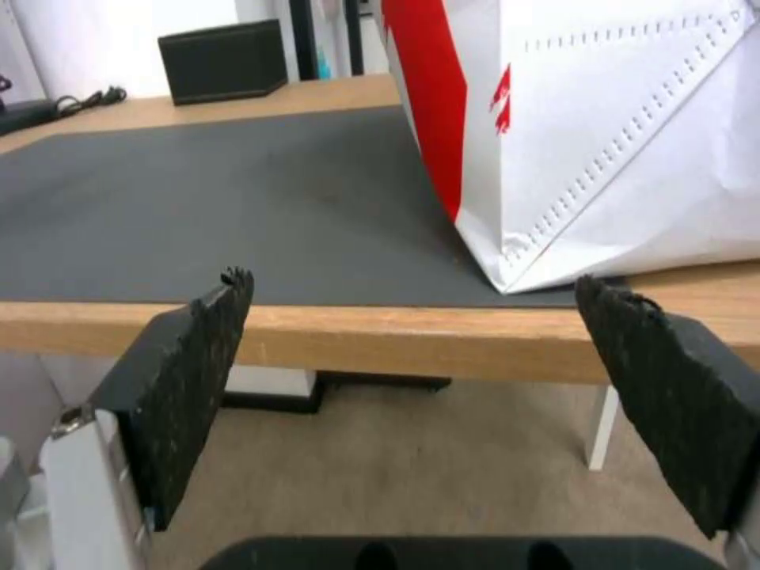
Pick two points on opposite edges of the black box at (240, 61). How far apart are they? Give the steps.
Actual size ≈ 22.5 cm
Endpoints: (166, 72), (283, 55)
Apparent size = √((283 − 166)² + (72 − 55)²) = 118 px
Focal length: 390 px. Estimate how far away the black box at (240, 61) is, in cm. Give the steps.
Distance = focal length × actual size ÷ apparent size = 390 × 22.5 ÷ 118 = 74.4 cm
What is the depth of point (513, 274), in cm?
22.6
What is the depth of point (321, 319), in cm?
23.0
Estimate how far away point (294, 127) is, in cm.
53.7
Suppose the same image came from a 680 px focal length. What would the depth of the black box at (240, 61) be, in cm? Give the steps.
Distance = focal length × actual size ÷ apparent size = 680 × 22.5 ÷ 118 = 129.7 cm
